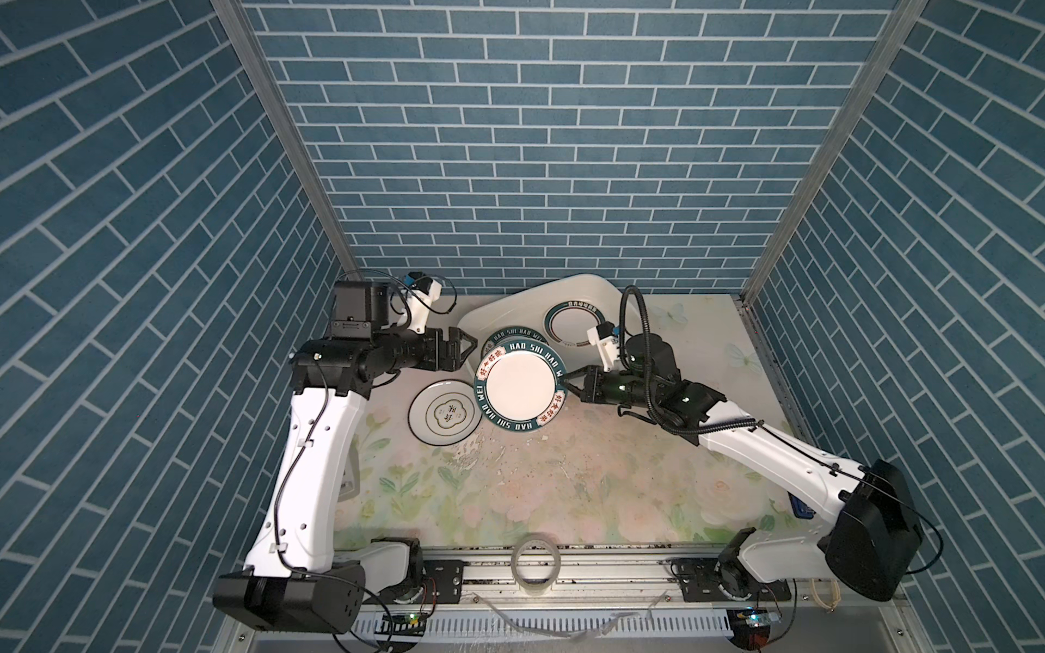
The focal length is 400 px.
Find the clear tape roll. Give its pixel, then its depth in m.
(530, 589), 0.723 m
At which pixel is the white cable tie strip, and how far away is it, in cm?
(647, 613), 72.5 cm
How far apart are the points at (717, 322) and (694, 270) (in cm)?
16.9
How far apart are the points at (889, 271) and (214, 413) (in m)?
1.257
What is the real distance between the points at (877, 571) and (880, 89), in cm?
88.8
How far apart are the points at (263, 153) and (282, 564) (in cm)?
79.9
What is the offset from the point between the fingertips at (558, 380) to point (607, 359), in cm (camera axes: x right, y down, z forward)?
8.5, -4.3, -5.5
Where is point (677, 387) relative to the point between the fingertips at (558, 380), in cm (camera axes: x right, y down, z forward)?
17.7, -0.7, -14.9
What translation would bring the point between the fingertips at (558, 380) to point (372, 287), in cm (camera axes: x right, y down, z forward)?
-25.0, -14.9, -24.7
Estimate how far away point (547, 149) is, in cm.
91.9
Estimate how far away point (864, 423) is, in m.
0.830
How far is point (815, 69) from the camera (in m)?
0.803
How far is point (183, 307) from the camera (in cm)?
63.3
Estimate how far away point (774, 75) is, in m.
0.807
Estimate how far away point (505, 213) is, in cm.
104.9
